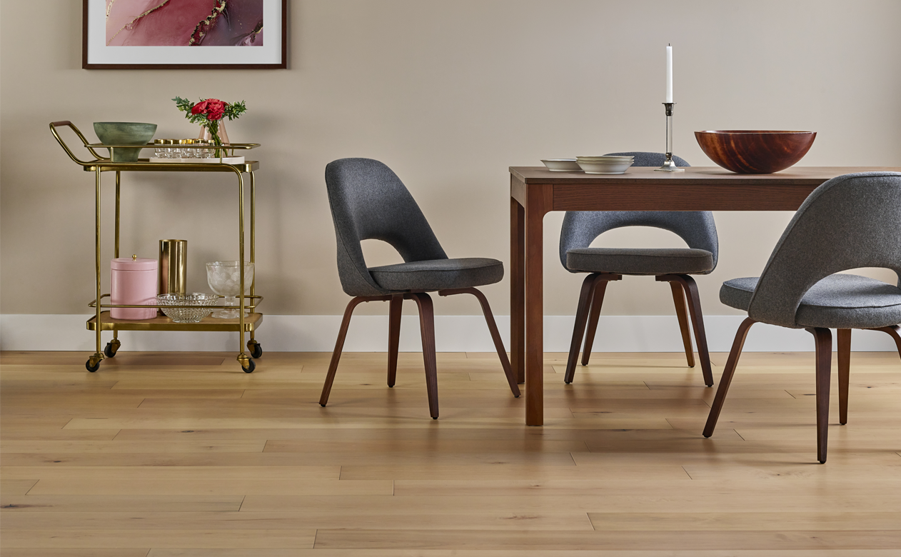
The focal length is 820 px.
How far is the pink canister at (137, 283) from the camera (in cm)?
305.1
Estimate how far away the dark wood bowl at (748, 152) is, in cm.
232.0
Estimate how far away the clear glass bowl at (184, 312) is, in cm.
300.8
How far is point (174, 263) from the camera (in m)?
3.135
